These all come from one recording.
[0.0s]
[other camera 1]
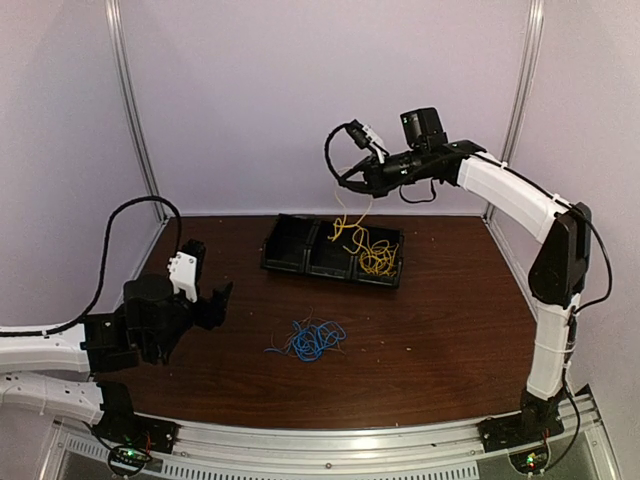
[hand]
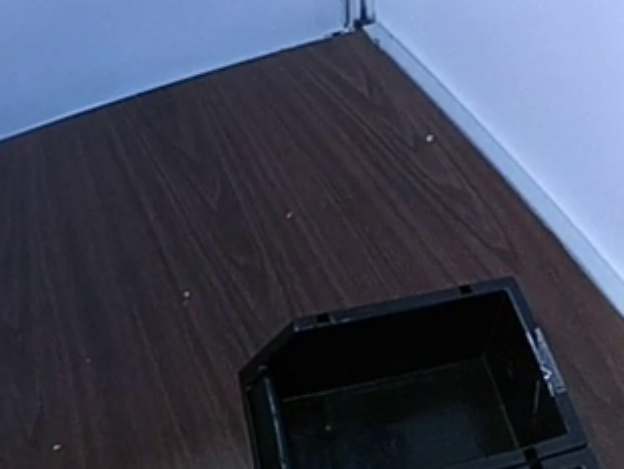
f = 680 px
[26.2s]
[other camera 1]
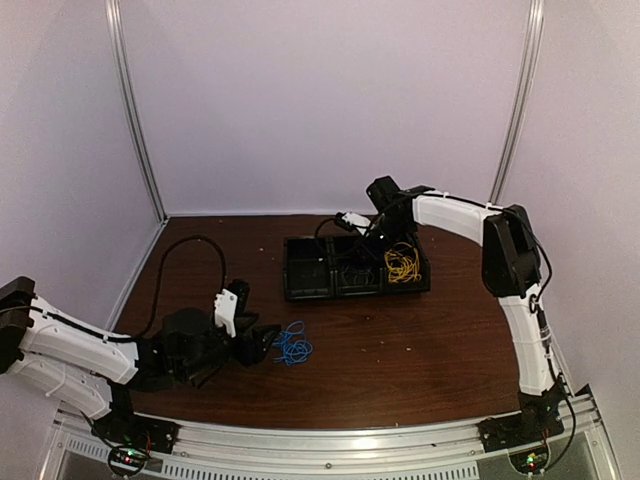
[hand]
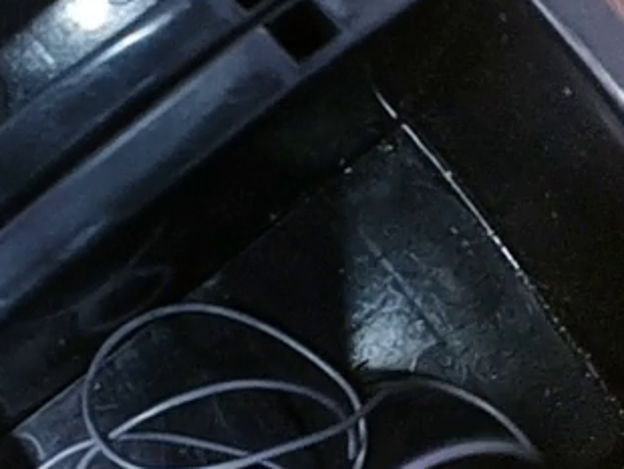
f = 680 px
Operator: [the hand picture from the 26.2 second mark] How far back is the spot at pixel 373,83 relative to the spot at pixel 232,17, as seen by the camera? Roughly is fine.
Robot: About 2 centimetres.
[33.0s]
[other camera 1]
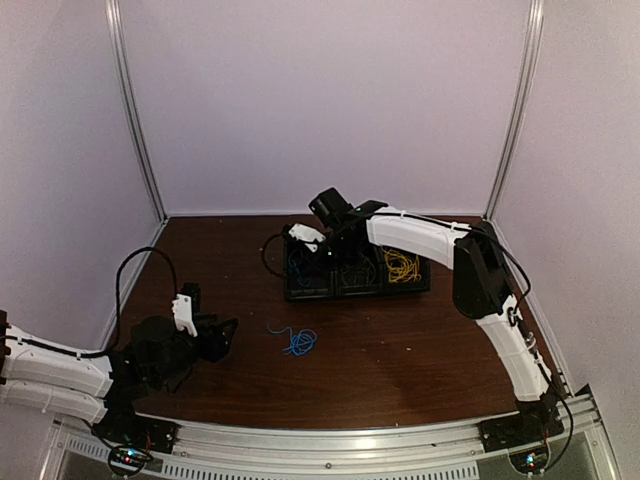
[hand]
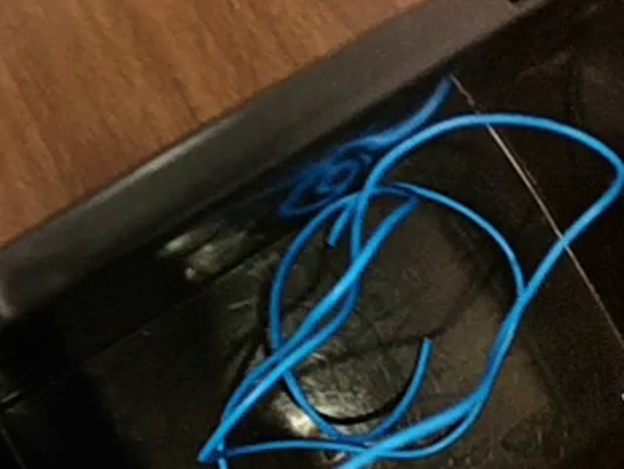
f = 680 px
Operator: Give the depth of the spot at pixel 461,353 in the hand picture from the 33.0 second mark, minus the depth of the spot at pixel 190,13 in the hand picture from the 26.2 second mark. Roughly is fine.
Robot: 9 centimetres.
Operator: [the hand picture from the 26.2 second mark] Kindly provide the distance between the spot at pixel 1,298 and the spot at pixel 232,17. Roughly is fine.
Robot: About 4 centimetres.
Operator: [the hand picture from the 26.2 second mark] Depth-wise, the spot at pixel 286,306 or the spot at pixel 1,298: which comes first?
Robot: The spot at pixel 1,298.
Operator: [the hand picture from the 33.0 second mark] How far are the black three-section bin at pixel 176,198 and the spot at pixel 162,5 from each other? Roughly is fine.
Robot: About 11 centimetres.
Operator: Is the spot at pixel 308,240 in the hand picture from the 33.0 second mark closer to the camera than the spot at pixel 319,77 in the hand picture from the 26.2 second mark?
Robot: Nope.
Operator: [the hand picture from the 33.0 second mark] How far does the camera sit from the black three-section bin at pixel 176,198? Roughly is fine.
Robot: About 8 centimetres.
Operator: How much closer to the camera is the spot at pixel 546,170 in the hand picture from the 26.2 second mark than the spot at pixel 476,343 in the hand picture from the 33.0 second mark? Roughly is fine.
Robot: 6 centimetres.
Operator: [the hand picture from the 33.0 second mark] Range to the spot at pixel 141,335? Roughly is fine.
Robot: About 15 centimetres.
